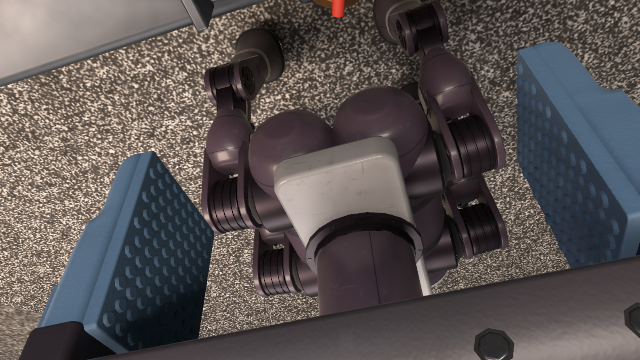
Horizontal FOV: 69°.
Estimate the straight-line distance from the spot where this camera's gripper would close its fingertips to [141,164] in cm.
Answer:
5.3

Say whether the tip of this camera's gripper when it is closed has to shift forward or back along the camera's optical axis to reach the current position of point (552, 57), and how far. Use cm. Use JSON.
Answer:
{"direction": "back", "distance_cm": 2.9}

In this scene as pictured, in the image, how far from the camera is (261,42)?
1.046m

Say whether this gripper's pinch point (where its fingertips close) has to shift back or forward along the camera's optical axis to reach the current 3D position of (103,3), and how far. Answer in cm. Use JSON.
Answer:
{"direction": "forward", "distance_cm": 16.2}

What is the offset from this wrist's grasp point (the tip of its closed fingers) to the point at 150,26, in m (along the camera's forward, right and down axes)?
(0.174, -0.116, -0.093)

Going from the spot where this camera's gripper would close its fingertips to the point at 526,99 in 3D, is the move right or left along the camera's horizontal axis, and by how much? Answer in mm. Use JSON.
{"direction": "right", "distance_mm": 43}

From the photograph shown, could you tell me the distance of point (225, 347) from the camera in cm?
7.0

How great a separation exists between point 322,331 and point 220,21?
1.152 m

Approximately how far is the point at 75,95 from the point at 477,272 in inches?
62.40

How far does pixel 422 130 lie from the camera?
709 millimetres

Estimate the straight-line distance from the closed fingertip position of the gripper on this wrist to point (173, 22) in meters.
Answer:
0.221

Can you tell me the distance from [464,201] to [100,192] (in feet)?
3.757

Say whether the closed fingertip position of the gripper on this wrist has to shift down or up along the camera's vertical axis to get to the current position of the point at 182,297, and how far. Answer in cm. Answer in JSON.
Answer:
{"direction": "down", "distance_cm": 3.8}

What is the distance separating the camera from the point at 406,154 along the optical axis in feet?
2.290

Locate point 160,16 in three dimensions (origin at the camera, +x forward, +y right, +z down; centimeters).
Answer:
(30.0, -10.2, -10.5)

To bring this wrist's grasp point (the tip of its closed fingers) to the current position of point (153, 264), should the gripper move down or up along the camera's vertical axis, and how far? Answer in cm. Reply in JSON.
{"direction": "down", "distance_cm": 2.7}

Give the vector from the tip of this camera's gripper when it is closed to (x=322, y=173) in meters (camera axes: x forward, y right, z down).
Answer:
(0.528, -0.002, -0.002)

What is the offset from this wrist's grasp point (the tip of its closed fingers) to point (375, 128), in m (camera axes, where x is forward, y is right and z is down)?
(0.553, 0.075, -0.068)

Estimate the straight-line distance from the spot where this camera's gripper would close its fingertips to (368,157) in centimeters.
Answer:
51.8

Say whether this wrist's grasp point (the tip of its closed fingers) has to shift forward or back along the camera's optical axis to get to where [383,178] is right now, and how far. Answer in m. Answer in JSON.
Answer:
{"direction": "forward", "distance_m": 0.539}
